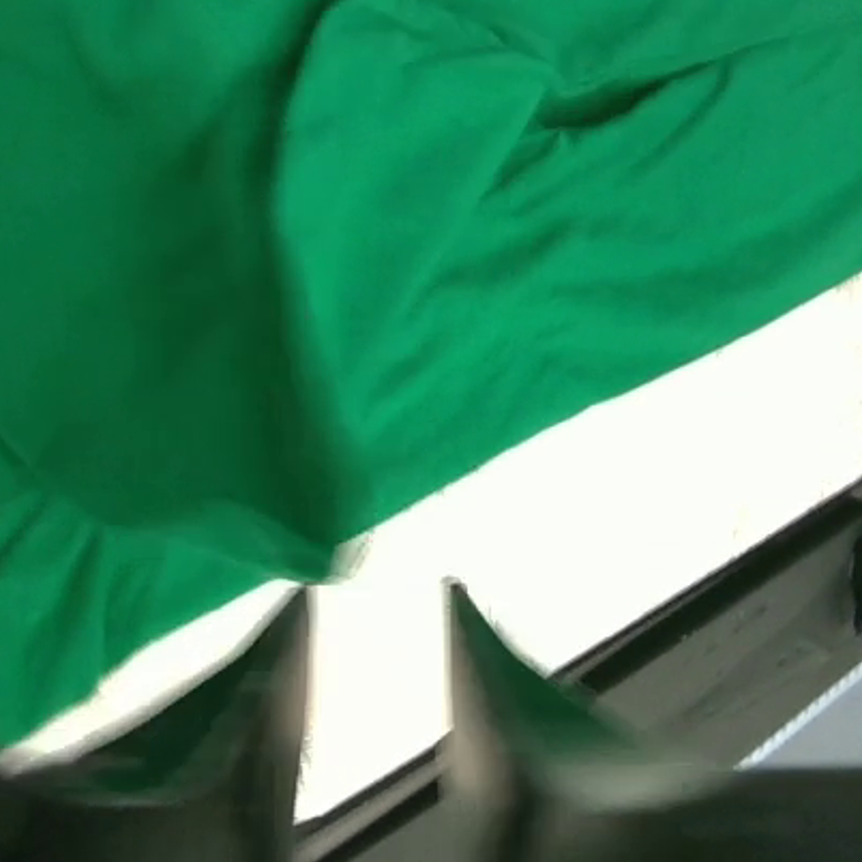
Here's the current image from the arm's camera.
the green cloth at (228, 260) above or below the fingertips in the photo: above
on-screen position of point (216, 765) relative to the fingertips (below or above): below
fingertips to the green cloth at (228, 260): 11.5 centimeters
